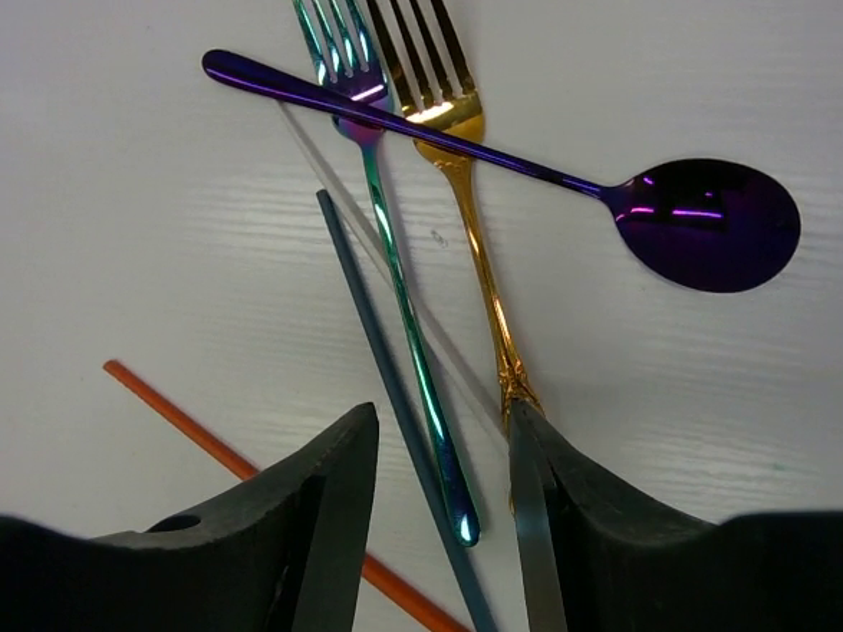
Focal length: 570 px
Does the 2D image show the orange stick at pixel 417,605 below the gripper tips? yes
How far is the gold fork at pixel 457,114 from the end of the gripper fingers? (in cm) 10.6cm
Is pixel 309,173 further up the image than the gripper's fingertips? yes
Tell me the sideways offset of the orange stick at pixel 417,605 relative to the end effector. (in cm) left by 1.3cm
